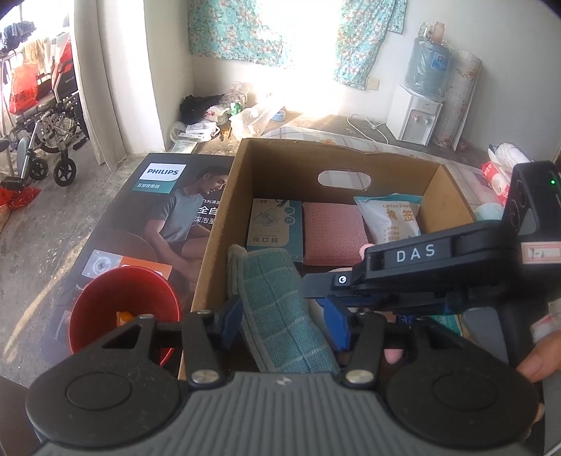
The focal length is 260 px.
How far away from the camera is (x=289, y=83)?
157.4cm

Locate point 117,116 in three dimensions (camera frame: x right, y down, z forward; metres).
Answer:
(-0.942, -0.697, 1.148)

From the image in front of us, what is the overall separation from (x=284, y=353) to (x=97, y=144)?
1526mm

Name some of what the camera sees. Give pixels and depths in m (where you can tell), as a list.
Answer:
- pink sponge cloth [333, 231]: 0.343 m
- red bowl [105, 298]: 0.281 m
- folded teal checked cloth [280, 308]: 0.232 m
- wheelchair [42, 129]
- teal plaster packet [277, 224]: 0.348 m
- cardboard box [350, 158]: 0.345 m

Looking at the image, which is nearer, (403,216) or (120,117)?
(403,216)

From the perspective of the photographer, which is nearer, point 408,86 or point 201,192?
point 201,192

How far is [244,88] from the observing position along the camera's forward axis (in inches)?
62.37

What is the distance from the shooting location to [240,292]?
230mm

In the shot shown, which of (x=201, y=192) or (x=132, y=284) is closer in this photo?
(x=132, y=284)

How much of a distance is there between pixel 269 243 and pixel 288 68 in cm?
162.5

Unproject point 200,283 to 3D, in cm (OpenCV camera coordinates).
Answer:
(-6.1, 3.2, 18.6)

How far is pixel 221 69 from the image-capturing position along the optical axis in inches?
58.09

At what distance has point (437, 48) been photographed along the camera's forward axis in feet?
3.465

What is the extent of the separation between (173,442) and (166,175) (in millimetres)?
569

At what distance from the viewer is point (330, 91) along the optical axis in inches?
63.22

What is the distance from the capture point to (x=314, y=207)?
0.370 meters

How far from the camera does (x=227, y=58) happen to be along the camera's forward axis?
1387 millimetres

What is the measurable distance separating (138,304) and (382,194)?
1.259 ft
